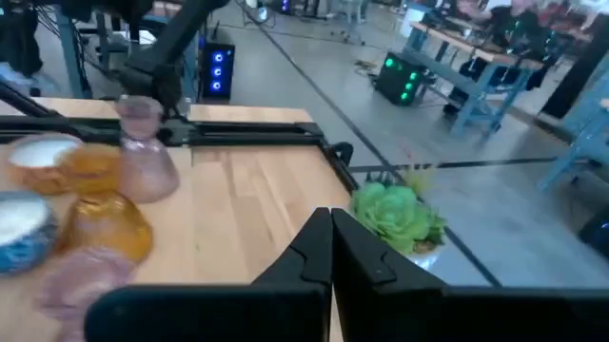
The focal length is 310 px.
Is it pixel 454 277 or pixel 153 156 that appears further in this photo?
pixel 454 277

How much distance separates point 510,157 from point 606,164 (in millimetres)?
713

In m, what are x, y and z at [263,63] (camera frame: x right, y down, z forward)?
(-0.460, -1.234, 3.580)

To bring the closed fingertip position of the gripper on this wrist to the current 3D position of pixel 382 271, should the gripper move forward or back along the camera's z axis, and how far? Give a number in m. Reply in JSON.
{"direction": "back", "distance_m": 0.045}

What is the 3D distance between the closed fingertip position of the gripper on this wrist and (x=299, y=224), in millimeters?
426

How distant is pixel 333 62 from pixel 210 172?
3975 millimetres

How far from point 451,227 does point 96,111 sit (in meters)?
1.953

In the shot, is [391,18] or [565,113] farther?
[391,18]

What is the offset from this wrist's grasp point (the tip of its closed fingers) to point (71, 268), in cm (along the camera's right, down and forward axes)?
(-12.4, 3.0, 4.2)

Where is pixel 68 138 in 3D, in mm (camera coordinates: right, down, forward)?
(-235, -31, 306)

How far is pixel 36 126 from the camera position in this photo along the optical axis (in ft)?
1.802

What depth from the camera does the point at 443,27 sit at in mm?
3292

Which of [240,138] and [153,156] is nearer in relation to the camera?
[153,156]

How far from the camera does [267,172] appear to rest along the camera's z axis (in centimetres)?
62.7

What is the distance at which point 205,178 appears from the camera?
57.3 centimetres

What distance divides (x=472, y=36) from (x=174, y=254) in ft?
11.866

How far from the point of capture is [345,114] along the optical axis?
2.988m

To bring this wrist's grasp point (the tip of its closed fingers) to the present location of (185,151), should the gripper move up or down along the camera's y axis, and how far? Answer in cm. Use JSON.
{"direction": "up", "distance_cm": 4.1}

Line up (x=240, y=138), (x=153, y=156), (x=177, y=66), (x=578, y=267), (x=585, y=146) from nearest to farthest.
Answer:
(x=153, y=156)
(x=177, y=66)
(x=240, y=138)
(x=578, y=267)
(x=585, y=146)

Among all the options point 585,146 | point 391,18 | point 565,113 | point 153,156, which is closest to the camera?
point 153,156

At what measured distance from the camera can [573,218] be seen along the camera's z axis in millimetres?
2350

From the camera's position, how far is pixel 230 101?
2.657 m

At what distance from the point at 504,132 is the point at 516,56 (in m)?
1.061

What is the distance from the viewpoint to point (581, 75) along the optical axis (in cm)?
381.6

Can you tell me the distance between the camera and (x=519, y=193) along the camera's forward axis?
2498mm

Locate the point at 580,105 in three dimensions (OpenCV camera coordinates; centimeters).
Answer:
(349.7, -79.9, 384.6)

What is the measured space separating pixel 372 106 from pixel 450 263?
1.997 m
